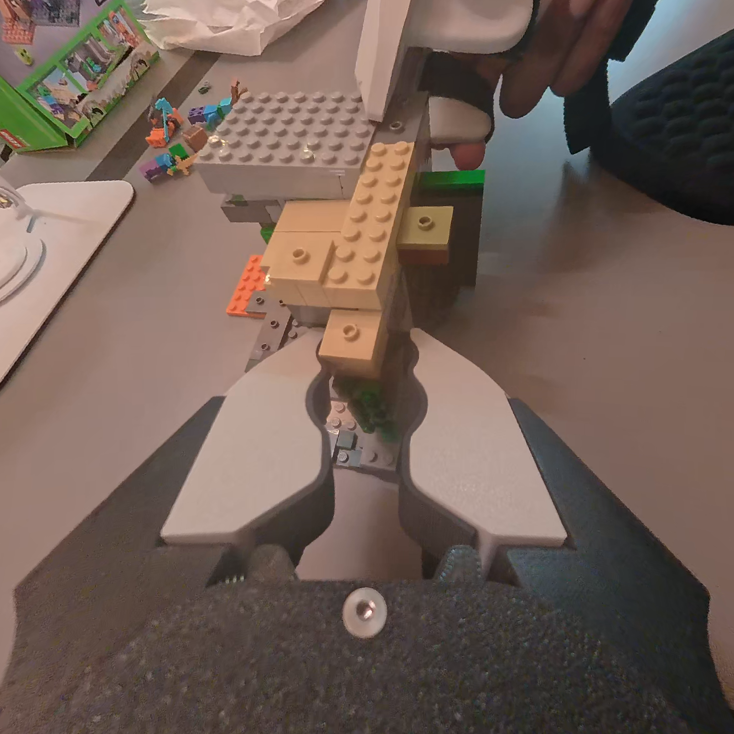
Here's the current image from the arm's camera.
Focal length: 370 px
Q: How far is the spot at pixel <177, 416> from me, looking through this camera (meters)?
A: about 0.211 m
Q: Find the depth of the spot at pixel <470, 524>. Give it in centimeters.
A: about 6.5 cm
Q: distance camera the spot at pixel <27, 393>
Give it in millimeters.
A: about 243 mm
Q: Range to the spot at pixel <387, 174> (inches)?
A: about 4.7 in
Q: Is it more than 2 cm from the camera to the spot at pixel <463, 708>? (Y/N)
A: Y
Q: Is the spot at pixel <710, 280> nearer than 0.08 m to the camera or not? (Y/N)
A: N
